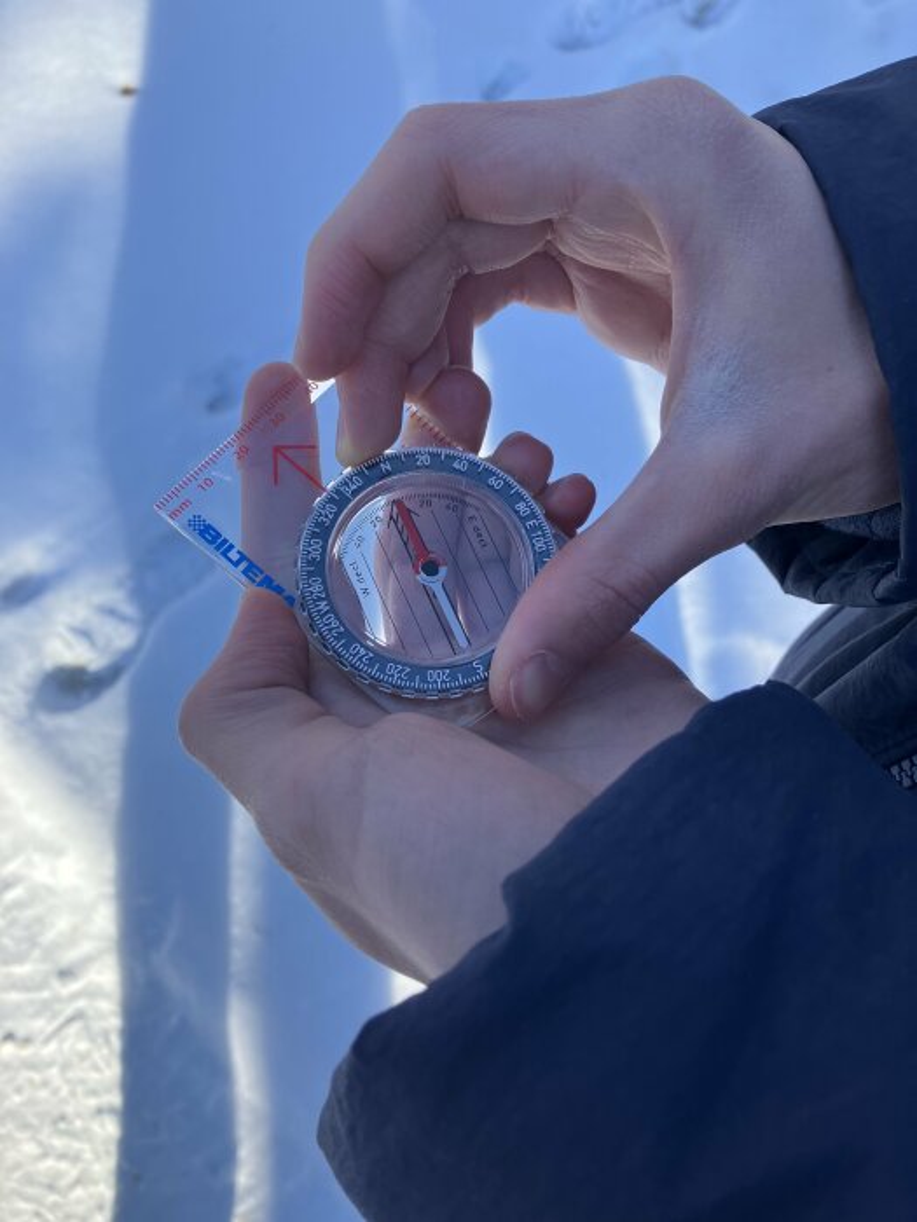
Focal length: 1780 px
The span of the rotating compass bezel from edge to edge is 51 mm.
